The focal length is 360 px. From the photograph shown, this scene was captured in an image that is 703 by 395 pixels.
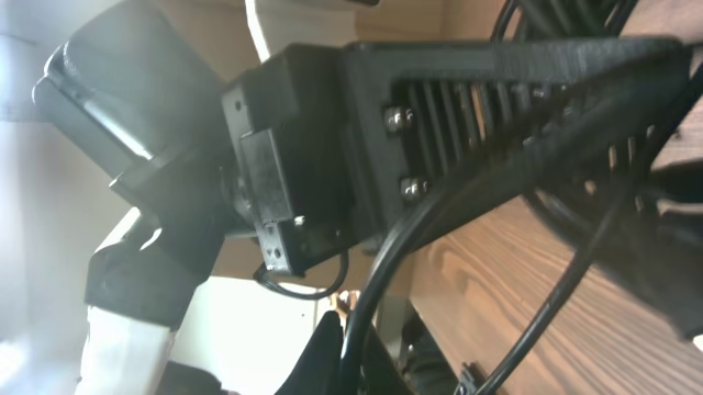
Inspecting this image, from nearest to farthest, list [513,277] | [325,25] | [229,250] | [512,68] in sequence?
[512,68] → [325,25] → [513,277] → [229,250]

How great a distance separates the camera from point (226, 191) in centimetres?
16.5

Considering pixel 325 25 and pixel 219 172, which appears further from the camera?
pixel 219 172

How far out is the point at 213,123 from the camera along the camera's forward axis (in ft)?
0.541

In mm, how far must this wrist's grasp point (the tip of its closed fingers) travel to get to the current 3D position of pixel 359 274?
850

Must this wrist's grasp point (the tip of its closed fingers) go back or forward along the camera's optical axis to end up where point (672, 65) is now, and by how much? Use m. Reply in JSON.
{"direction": "back", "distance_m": 0.023}

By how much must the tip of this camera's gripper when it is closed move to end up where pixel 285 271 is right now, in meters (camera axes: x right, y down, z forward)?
(-0.019, -0.012, 0.014)

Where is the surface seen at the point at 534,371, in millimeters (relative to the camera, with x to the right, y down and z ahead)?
(216, 203, 410)

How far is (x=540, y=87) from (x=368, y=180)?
50mm

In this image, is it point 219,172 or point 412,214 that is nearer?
point 412,214

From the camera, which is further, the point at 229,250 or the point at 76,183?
the point at 76,183

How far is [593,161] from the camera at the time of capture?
8.6 centimetres

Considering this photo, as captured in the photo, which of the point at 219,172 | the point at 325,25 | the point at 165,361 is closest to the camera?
the point at 325,25

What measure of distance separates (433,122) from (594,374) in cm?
35.3

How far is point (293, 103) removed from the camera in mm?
96

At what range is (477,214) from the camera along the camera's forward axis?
100 mm

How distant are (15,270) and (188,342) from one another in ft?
3.850

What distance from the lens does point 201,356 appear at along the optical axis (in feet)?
8.103

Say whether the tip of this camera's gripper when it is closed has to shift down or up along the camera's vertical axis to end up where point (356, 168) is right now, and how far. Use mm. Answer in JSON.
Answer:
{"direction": "up", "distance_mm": 43}

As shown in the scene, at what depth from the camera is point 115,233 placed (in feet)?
0.652

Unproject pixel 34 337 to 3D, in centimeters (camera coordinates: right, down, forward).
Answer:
(-205.0, 92.0, 231.0)

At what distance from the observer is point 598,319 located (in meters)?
0.324

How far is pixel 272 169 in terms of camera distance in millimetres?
100

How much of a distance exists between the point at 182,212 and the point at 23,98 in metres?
2.803

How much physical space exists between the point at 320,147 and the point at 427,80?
35 mm

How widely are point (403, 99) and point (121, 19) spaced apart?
123 mm

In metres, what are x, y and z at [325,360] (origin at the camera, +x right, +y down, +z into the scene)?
(-0.004, 0.030, 0.066)
